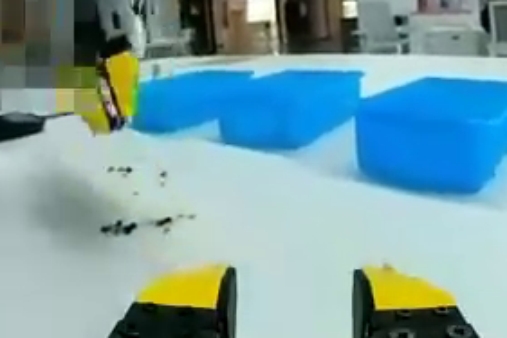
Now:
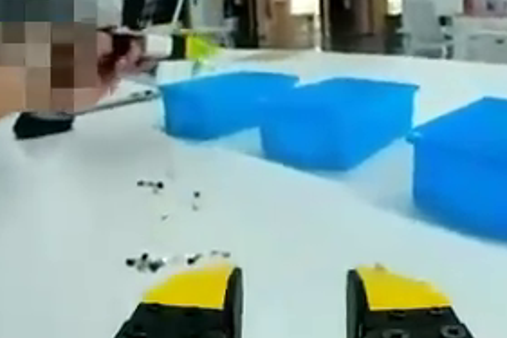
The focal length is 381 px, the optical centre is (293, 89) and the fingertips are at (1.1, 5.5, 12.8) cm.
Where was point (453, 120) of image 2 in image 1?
[394, 96]
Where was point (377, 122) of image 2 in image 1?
[328, 105]
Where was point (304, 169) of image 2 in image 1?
[259, 149]
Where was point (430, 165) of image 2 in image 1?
[372, 134]
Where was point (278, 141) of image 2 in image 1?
[236, 128]
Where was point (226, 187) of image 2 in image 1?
[190, 167]
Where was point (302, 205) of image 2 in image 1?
[259, 177]
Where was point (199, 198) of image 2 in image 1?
[165, 177]
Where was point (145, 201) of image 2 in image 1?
[116, 183]
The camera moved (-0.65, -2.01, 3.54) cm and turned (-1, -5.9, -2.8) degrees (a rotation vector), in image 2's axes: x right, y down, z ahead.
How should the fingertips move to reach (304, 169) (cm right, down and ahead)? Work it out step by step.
Match in image 1: (259, 149)
Lens distortion: small
Corrected for the turn = (259, 149) rotated by (1, 5.9, 2.8) degrees = (296, 141)
Parallax in y = 141 - 169 = -28 px
Pixels from centre = 141 - 89 = 52 px
Depth = (focal length · move down - pixels from centre · move ahead) / parallax = (381 · (-2.01) - 52 · 3.54) / (-28) = (-765.81 - 184.08) / (-28) = -949.89 / (-28) = 33.9 cm
Right of the camera = (x - centre x) · depth / focal length = (304 - 293) · 33.9 / 381 = 1.0 cm
Down from the camera = (y - centre y) · depth / focal length = (169 - 89) · 33.9 / 381 = 7.1 cm
Offset = (right, down, depth) - fingertips = (1.0, 7.1, 33.9) - (1.1, 5.5, 12.8) = (-0.1, 1.6, 21.1) cm
Between the fingers? no
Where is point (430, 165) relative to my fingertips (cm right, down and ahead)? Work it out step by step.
Match in image 1: (372, 134)
Lens distortion: too large to triangulate
Depth ≈ 24.8 cm
Right of the camera ≈ 9.5 cm
Down from the camera ≈ 5.3 cm
Offset = (right, down, depth) - fingertips = (9.5, 5.3, 24.8) - (1.1, 5.5, 12.8) = (8.4, -0.2, 12.0) cm
Between the fingers? no
